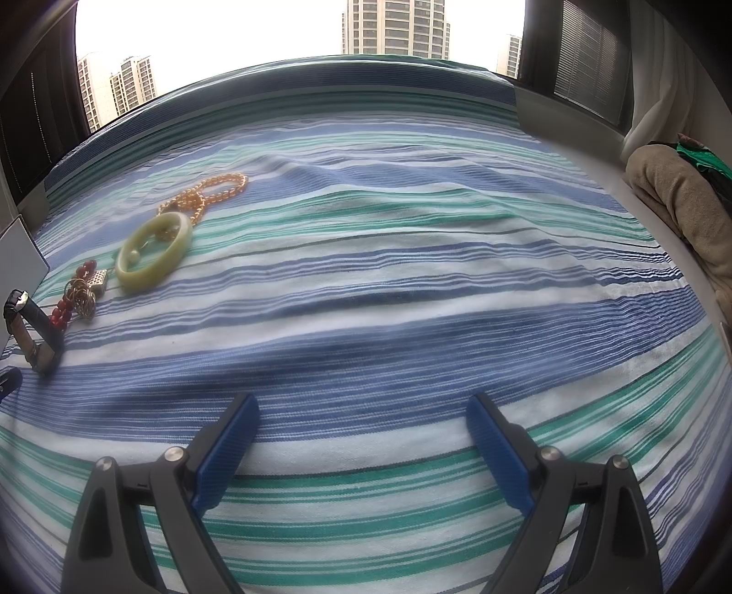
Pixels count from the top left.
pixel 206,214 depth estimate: 9 inches
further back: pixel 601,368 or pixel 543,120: pixel 543,120
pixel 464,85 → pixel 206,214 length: 23 inches
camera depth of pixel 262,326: 6 inches
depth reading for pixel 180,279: 7 inches
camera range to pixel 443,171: 11 inches
